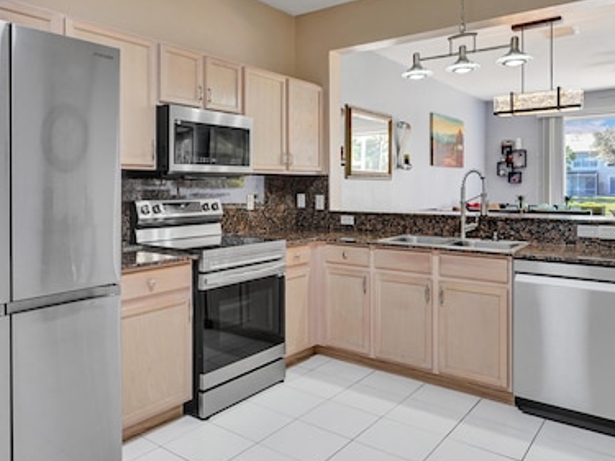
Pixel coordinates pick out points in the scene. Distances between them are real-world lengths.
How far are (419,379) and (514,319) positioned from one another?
0.77m

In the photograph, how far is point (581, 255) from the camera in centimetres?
313

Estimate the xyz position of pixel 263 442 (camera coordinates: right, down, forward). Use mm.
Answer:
(-235, 1041, 2631)

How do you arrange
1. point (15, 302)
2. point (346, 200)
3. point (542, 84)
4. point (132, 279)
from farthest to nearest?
point (542, 84)
point (346, 200)
point (132, 279)
point (15, 302)

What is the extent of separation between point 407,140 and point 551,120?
3.83 meters

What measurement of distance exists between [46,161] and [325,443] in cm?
189

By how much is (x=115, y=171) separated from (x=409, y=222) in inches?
101

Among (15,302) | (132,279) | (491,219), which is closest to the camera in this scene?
(15,302)

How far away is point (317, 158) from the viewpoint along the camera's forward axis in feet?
13.8

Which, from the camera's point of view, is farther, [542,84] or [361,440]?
[542,84]

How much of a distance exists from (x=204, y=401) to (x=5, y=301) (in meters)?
1.43

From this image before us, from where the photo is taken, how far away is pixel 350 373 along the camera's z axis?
12.0ft

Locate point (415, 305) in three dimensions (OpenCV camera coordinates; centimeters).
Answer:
(67, 47, 349)

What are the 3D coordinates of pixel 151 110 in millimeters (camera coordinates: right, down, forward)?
(-895, -687, 2793)

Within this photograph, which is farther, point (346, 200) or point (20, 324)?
point (346, 200)

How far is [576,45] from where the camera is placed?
555cm

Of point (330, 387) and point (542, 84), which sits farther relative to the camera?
point (542, 84)

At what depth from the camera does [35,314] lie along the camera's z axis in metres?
1.74

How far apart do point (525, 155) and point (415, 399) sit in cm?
667

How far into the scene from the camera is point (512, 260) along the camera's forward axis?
3167 millimetres

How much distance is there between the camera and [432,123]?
671 centimetres

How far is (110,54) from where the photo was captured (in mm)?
1920

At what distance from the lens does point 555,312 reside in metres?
3.05
